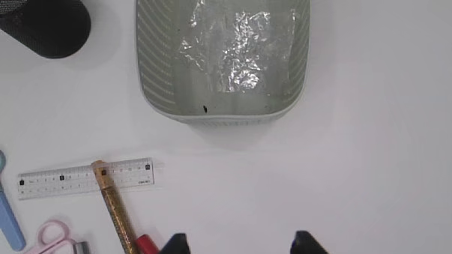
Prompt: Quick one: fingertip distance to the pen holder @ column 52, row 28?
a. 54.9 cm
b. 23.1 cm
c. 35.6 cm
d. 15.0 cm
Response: c

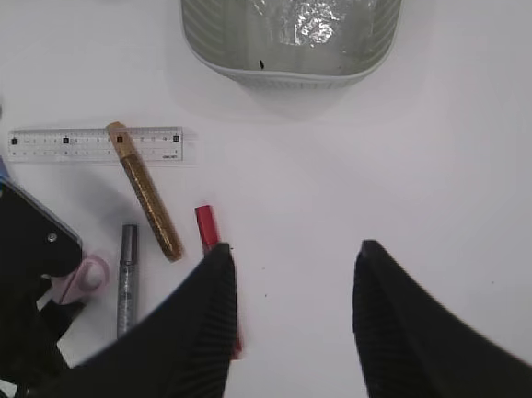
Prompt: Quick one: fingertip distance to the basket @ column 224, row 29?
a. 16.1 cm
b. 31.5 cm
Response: b

